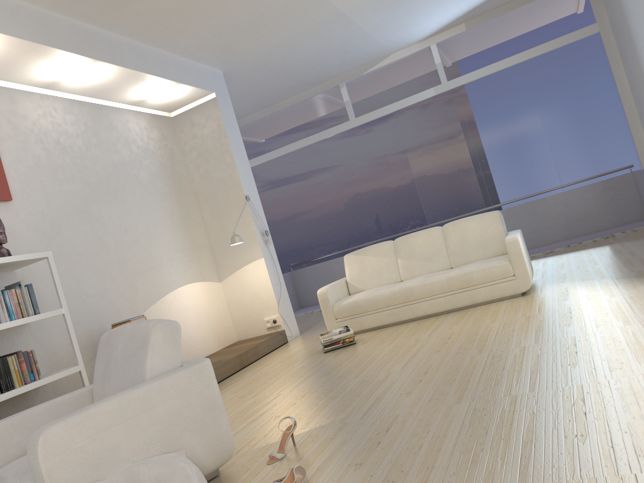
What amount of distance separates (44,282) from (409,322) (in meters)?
3.44

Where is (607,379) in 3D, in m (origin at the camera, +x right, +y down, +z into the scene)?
(1.30, 0.63, 2.54)

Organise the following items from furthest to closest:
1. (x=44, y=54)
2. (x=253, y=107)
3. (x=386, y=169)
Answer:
(x=386, y=169) → (x=253, y=107) → (x=44, y=54)

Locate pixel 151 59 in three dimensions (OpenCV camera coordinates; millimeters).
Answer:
(-1814, -1934, 5926)

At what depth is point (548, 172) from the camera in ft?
26.2

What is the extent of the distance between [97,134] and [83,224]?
3.64 feet

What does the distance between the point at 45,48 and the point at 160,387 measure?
11.5 ft

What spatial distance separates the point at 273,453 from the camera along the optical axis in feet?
9.14

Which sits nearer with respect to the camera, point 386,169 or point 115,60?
point 115,60

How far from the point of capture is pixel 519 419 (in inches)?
93.6

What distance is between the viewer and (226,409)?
422 cm

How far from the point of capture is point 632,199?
7.60 m

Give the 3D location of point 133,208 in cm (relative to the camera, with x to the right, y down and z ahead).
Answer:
(-206, -36, 610)

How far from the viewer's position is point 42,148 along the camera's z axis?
5.21 meters

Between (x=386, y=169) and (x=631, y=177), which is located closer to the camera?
(x=631, y=177)

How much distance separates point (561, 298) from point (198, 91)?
4677 mm

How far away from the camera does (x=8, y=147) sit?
16.0 feet

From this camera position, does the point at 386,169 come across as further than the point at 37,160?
Yes

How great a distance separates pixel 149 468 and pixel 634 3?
248 inches

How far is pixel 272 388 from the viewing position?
176 inches

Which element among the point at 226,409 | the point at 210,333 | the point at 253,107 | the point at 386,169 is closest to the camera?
the point at 226,409

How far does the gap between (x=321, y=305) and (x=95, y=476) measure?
3.88 meters

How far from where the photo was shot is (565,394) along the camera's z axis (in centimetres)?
251
